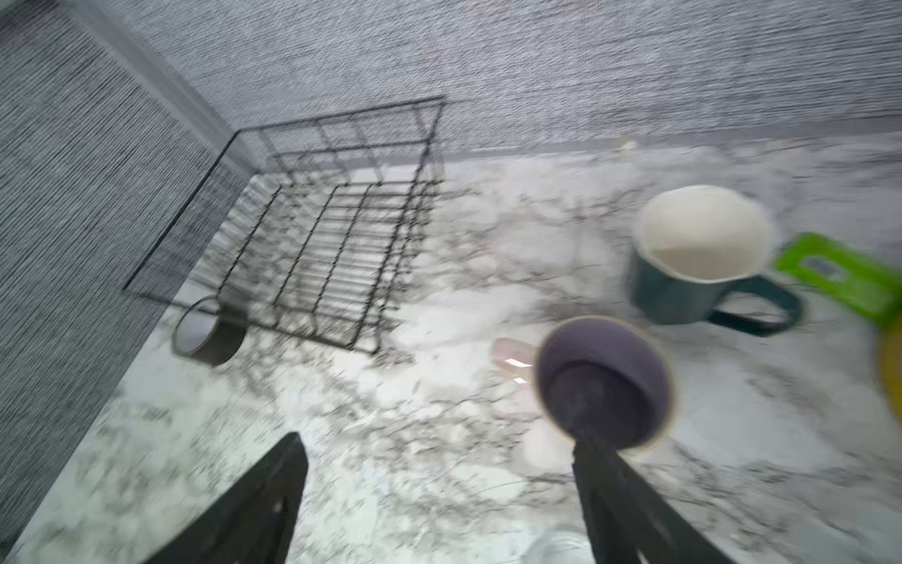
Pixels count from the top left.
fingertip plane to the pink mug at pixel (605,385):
17 cm
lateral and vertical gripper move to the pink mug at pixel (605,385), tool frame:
Right by 16 cm / down by 14 cm
